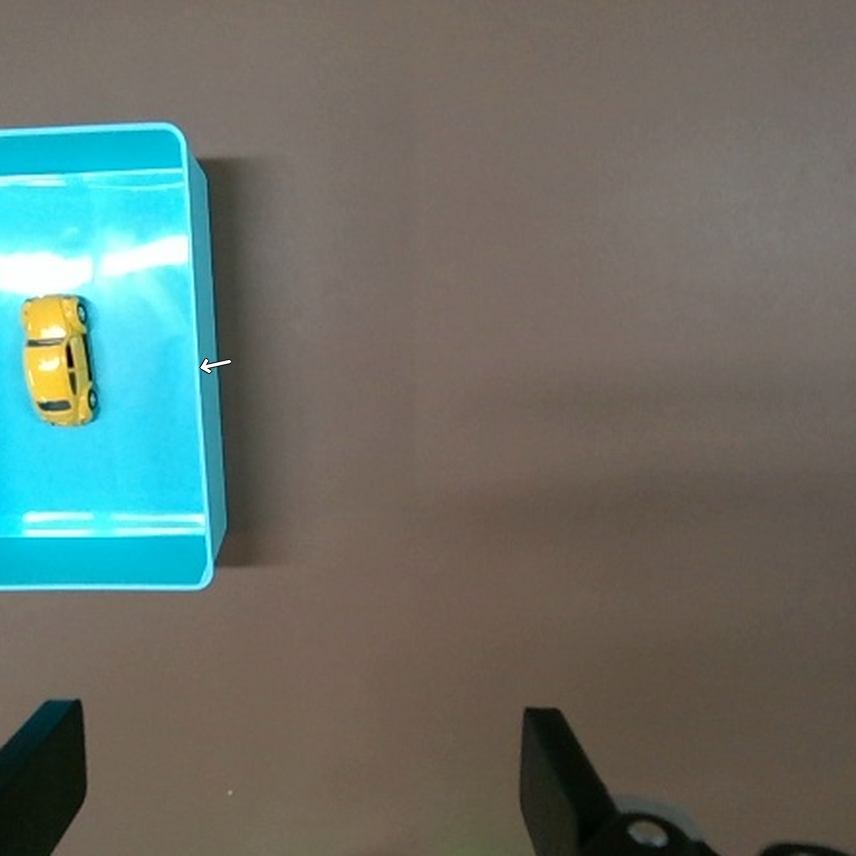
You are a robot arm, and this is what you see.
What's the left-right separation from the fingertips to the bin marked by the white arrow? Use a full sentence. The TCP must translate sideways to align with the bin marked by the white arrow, by 9.7 cm left.
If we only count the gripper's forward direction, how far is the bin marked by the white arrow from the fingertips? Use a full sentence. The forward offset of the bin marked by the white arrow from the gripper's fingertips along the gripper's axis is 37.8 cm.
